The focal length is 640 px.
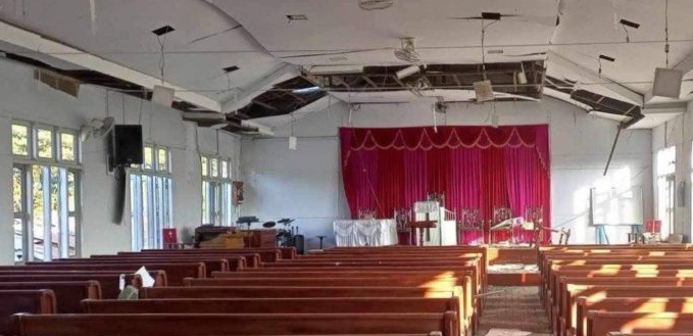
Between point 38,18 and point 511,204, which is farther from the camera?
point 511,204

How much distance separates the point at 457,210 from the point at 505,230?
4.57 feet

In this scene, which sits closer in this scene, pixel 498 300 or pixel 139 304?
pixel 139 304

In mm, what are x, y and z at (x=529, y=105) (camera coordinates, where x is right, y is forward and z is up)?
(4316, 14822, 1475)

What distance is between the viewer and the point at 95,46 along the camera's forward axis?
7937 millimetres

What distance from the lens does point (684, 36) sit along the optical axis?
22.1 feet

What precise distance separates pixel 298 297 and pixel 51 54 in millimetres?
5242

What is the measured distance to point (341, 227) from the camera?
1423 cm

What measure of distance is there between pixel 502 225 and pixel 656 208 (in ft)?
12.0

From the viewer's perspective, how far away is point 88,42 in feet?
25.5

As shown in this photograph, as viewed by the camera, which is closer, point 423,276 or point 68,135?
point 423,276

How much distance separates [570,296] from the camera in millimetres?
3575

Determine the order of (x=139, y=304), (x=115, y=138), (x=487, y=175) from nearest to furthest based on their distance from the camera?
(x=139, y=304)
(x=115, y=138)
(x=487, y=175)

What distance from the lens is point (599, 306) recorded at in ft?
9.66

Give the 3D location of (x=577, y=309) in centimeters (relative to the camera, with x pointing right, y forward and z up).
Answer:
(122, 327, -75)

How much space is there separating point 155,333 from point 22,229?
6533mm

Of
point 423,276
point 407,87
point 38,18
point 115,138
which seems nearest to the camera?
point 423,276

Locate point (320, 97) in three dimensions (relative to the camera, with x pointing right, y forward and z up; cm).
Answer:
(-56, 1476, 160)

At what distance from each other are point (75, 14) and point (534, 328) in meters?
5.52

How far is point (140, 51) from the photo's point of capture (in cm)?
829

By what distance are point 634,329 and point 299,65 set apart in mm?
8808

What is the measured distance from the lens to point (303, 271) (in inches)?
197

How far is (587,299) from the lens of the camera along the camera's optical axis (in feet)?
10.2
